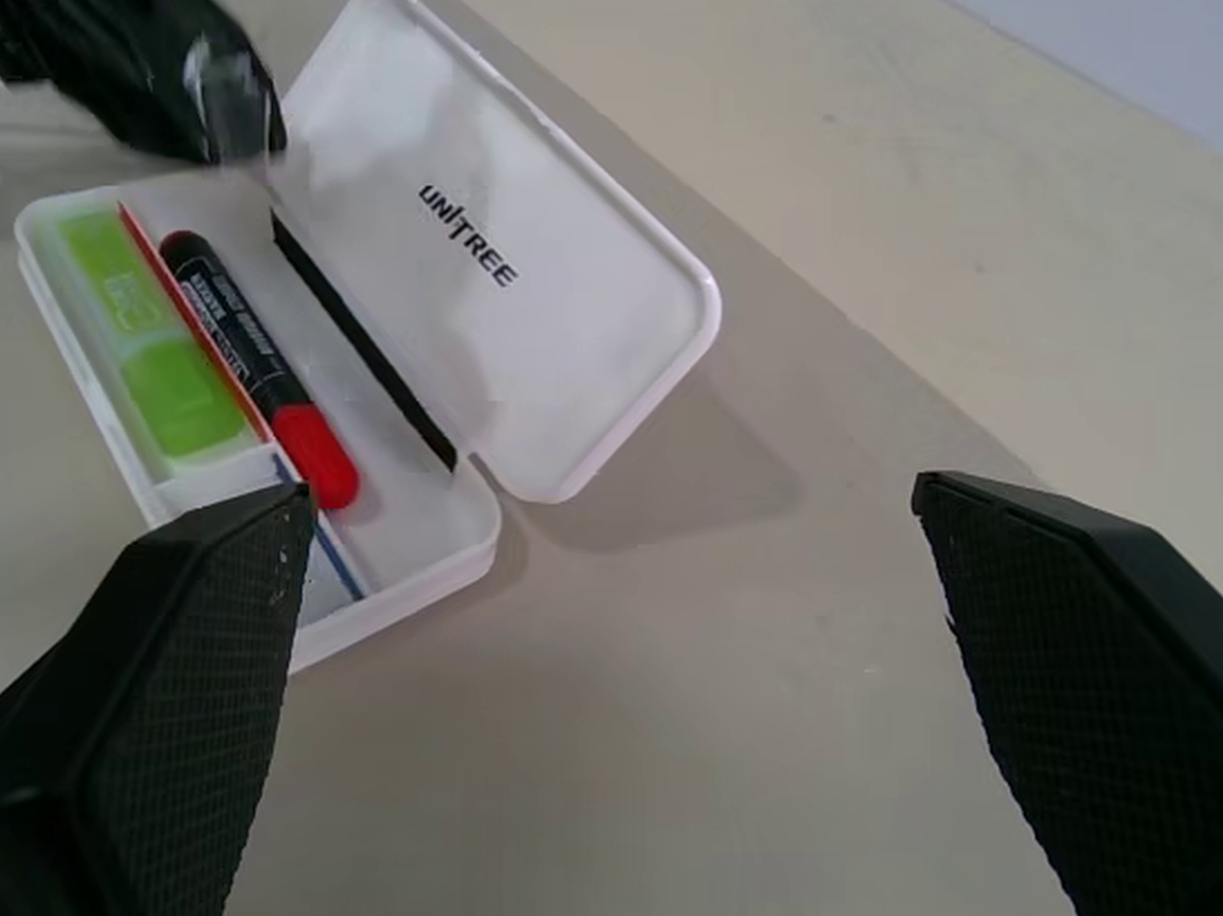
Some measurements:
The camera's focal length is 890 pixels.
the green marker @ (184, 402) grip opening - 26 millimetres
